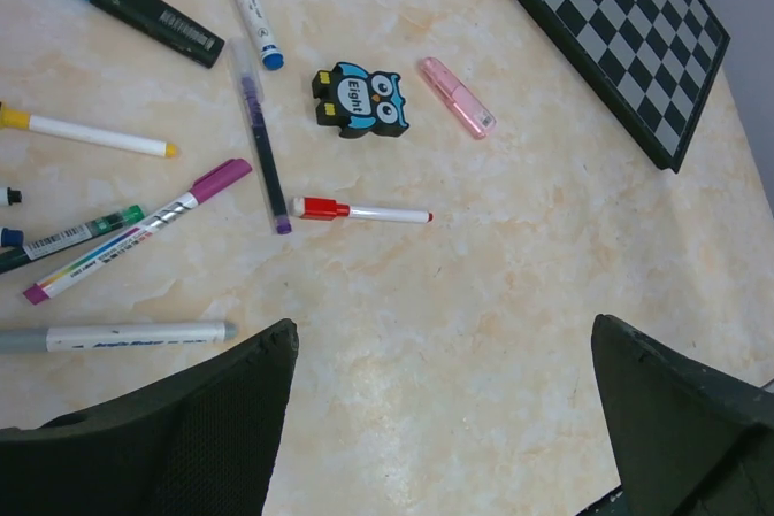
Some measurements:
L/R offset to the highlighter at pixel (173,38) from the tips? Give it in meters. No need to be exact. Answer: Left 0.18 meters
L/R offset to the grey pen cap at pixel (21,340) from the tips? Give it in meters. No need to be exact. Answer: Left 0.22 meters
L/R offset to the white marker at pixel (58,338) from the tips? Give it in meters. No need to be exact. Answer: Left 0.20 meters
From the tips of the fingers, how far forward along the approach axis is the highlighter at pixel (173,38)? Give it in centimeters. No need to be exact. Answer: 23 centimeters
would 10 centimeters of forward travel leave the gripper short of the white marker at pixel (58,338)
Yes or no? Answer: No
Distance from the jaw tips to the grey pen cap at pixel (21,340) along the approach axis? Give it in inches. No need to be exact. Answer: 2 inches
